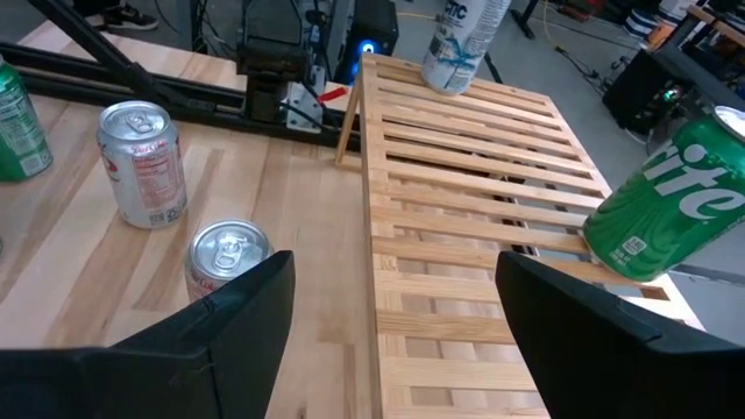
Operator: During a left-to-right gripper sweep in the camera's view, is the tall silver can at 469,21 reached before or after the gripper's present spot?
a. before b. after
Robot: b
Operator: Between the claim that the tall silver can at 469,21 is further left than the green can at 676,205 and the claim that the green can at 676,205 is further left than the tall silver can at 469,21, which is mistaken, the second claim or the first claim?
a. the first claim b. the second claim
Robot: b
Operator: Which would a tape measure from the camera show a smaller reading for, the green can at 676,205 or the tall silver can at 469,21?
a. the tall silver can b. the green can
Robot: b
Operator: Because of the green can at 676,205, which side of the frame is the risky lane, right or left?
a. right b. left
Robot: a
